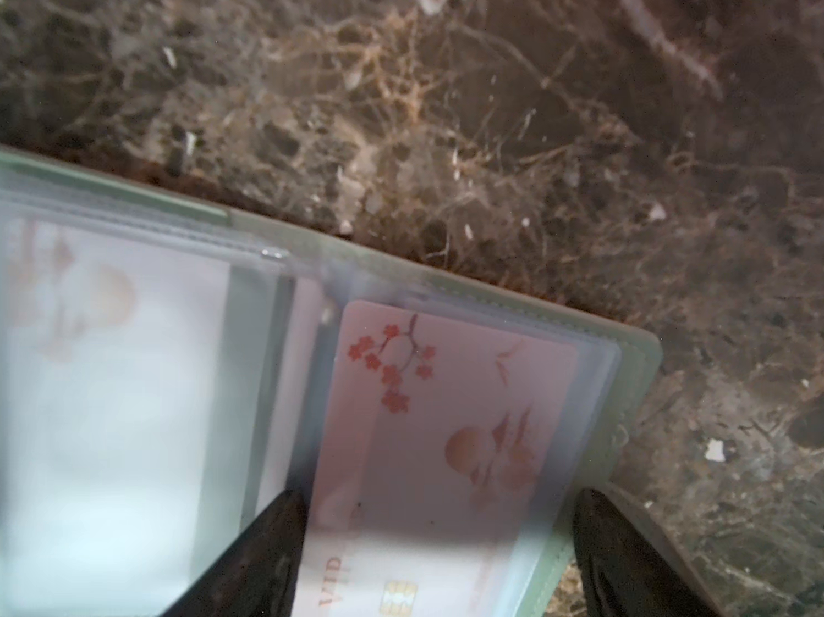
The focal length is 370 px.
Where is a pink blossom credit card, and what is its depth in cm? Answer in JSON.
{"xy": [447, 398], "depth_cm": 9.2}
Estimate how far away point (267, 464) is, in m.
0.092
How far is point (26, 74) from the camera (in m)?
0.072
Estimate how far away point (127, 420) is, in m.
0.086
